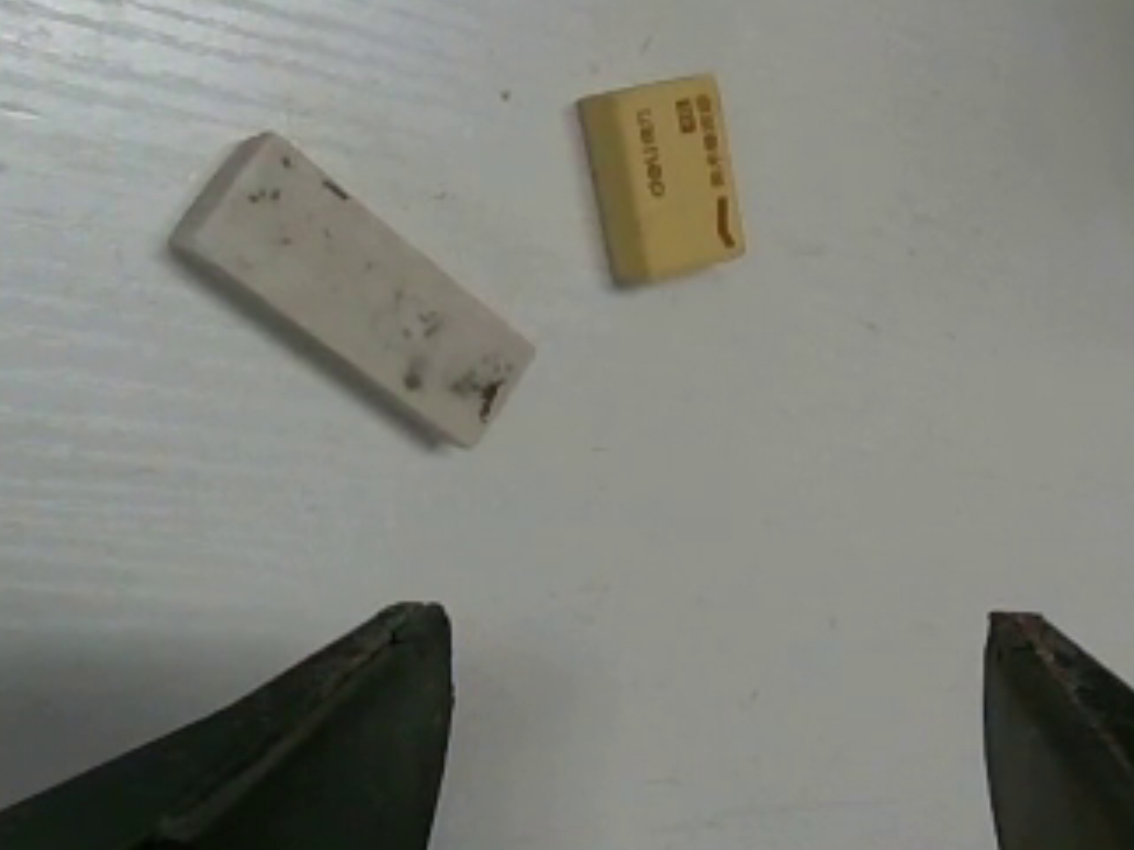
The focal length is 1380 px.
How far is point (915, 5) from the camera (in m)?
0.280
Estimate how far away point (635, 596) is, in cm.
25.9
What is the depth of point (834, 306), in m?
0.278
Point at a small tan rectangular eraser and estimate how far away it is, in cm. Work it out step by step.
Location: (659, 148)
Edges: (646, 85), (683, 270)
Apparent size = √((683 - 646)² + (270 - 85)²) = 189 px
Actual size ≈ 3.2 cm
Depth = focal length × actual size / apparent size = 1380 × 3.2 / 189 = 23.4 cm
